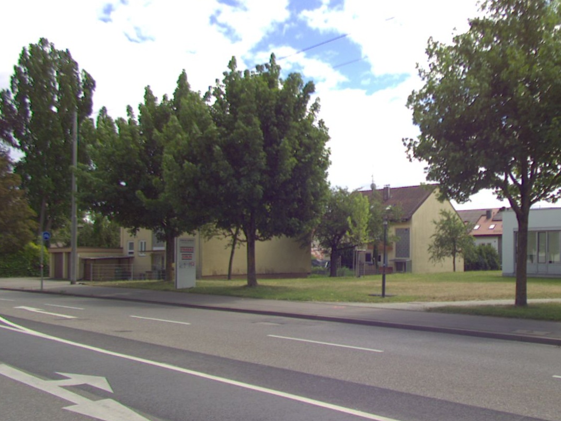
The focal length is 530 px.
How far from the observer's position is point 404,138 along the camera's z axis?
14918 mm

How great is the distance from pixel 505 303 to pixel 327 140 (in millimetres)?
10950

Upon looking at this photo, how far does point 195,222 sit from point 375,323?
14.4 meters

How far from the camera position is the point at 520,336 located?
1017 centimetres

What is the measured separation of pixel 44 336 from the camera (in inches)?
427

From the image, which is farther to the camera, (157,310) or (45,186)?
(45,186)

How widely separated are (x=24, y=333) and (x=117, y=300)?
11.8m

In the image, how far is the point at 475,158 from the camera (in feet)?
44.5

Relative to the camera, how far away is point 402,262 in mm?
57345

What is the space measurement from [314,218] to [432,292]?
645 centimetres

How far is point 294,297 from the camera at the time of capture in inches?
770

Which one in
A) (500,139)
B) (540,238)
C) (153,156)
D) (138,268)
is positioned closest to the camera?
(500,139)

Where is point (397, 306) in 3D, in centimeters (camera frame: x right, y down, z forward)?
(364, 292, 1591)

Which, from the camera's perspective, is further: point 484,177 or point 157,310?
point 157,310

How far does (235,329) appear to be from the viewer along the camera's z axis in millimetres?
12027

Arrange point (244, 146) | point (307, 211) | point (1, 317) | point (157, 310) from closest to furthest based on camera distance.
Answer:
point (1, 317) → point (157, 310) → point (244, 146) → point (307, 211)

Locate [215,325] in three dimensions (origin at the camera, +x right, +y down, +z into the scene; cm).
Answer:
(-154, 270, 1281)

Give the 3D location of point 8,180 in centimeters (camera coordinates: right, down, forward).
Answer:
(-2404, -244, 5112)

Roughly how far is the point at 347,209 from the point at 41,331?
30.3 m

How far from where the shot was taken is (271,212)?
888 inches

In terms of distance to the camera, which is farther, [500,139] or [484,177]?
[484,177]

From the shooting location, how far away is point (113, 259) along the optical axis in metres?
45.9

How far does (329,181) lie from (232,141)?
5.89 metres
